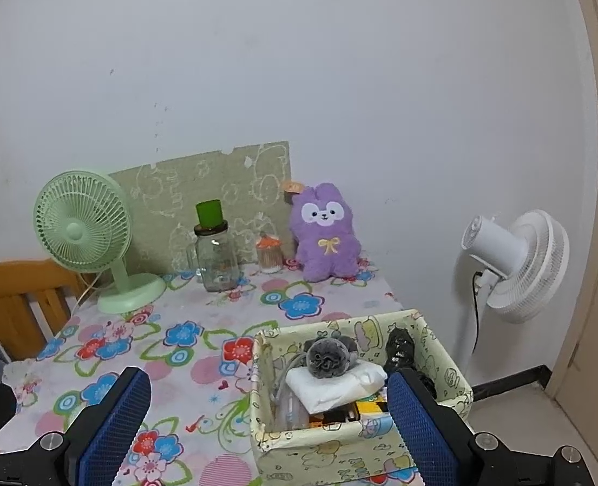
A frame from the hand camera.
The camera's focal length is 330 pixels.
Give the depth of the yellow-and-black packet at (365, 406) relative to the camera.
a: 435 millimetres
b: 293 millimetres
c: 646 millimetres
b: 293 millimetres
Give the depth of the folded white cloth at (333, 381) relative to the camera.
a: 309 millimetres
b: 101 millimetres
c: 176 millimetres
a: 309 millimetres
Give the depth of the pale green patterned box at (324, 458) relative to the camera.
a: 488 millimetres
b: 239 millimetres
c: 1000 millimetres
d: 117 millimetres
b: 239 millimetres
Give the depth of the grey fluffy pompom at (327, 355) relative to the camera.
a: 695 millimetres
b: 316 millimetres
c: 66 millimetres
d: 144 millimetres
b: 316 millimetres
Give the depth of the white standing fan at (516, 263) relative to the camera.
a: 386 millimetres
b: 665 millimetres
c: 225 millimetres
b: 665 millimetres
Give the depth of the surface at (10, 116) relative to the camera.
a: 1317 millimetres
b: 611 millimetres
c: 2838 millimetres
b: 611 millimetres
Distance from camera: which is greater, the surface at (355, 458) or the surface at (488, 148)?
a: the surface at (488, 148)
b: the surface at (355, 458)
a: the surface at (488, 148)
